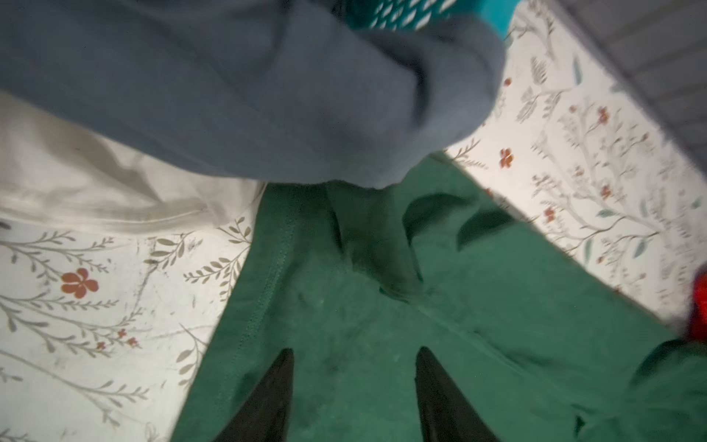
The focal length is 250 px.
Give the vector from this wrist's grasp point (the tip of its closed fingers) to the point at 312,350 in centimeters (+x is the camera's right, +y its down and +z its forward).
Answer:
(-2.6, 2.8, 6.9)

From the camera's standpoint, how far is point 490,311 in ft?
0.699

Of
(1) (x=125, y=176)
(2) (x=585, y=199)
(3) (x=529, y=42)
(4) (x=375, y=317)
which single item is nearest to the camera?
(1) (x=125, y=176)

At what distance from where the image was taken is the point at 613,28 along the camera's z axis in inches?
10.59

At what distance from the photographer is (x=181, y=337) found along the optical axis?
0.472 feet

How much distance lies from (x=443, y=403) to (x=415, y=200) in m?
0.123

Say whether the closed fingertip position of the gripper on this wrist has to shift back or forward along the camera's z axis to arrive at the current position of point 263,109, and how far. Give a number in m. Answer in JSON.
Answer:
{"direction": "back", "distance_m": 0.036}

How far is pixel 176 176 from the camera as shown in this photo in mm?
137

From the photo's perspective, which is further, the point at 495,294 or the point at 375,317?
the point at 495,294

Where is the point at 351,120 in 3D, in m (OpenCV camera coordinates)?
(-0.001, -0.023, 0.061)

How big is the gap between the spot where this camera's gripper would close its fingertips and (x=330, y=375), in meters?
0.088

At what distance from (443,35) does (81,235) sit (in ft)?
0.612

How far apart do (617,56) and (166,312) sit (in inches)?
19.57

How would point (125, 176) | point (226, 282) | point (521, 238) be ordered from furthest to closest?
point (521, 238) → point (226, 282) → point (125, 176)

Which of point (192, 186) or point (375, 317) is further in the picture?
point (375, 317)

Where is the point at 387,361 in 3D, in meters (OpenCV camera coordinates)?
(0.025, 0.096, 0.182)

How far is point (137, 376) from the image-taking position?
0.451 feet

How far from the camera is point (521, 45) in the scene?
0.223 metres

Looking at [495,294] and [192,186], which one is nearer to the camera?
[192,186]

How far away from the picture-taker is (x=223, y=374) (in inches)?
5.89

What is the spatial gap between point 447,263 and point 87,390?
0.737 feet

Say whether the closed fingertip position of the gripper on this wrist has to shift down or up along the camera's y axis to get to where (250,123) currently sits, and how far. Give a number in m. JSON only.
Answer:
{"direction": "up", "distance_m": 0.073}

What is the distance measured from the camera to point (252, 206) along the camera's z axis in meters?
0.155

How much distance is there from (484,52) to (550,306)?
25.1 centimetres

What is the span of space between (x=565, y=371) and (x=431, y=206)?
0.225 metres

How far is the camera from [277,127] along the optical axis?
0.060 meters

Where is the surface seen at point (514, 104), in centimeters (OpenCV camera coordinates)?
(14.4, -9.9, 22.2)
